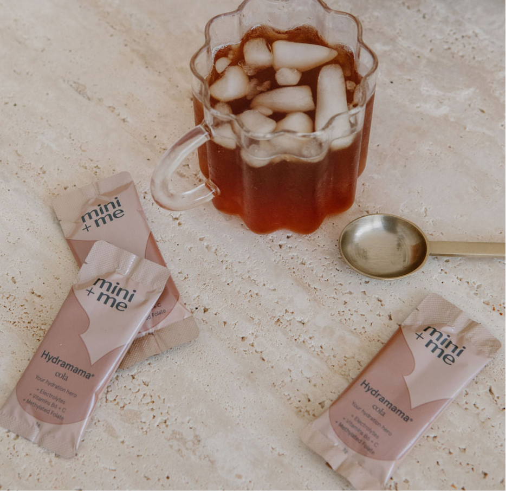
Find the true width of the pink sachet located at (400, 393). 4.0 cm
Check the length of the pink sachet located at (400, 393). 9.6 cm
What distance separates the ice cube located at (333, 105) from the pink sachet located at (400, 393)? 14.2 cm
